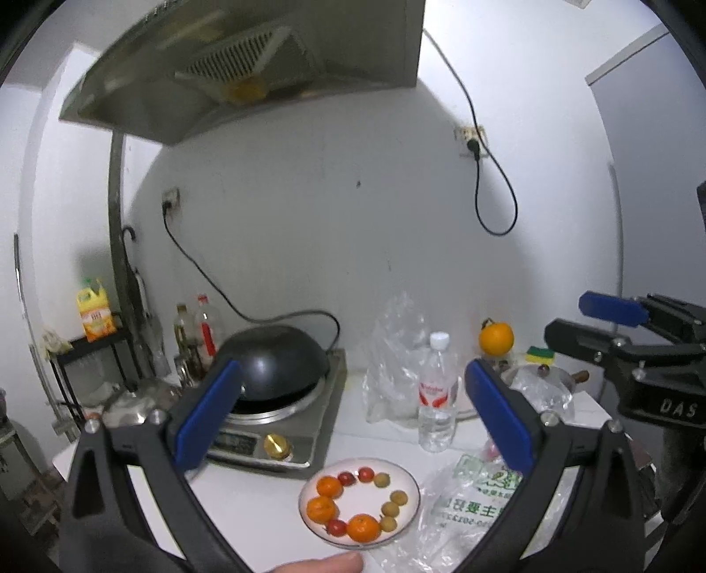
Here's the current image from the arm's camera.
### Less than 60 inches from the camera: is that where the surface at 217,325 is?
yes

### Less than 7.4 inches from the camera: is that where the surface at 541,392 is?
no

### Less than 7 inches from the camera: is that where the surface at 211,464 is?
no

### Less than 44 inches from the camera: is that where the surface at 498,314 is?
yes

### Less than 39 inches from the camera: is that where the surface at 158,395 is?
yes

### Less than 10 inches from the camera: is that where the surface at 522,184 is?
no

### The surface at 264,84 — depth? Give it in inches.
approximately 20.6 inches

